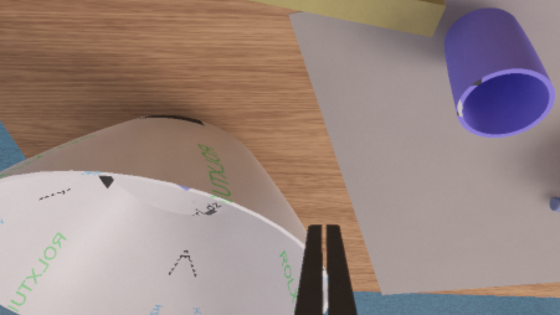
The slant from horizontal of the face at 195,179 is 67 deg.
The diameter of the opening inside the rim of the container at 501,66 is 39 mm.
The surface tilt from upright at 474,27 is 3 deg.
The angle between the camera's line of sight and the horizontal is 40 deg.
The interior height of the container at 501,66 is 47 mm.
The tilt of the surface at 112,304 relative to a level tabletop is 62 deg.
